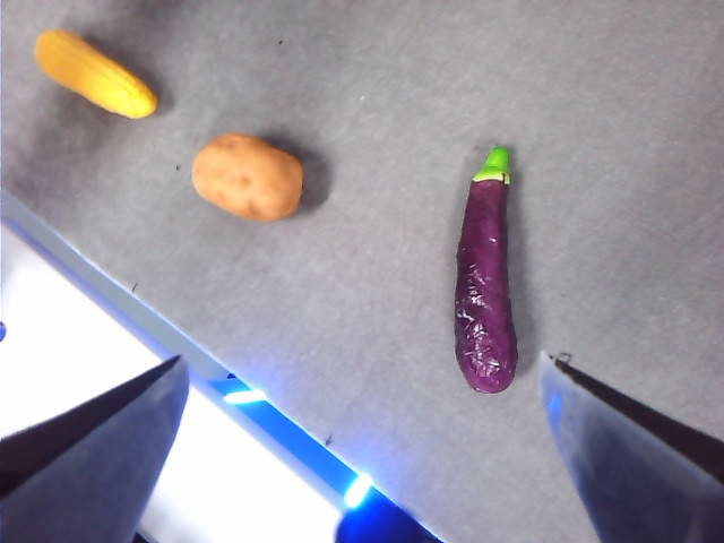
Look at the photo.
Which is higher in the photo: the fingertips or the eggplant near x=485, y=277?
In the photo, the eggplant near x=485, y=277 appears higher than the fingertips.
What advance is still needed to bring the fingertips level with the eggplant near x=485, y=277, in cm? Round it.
Estimated 20 cm.
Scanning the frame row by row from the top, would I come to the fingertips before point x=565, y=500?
Yes.
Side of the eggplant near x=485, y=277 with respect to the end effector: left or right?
Going by the photo, right.
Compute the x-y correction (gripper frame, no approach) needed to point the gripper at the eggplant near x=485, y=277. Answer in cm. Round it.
The gripper should go 8 cm right and 6 cm down.
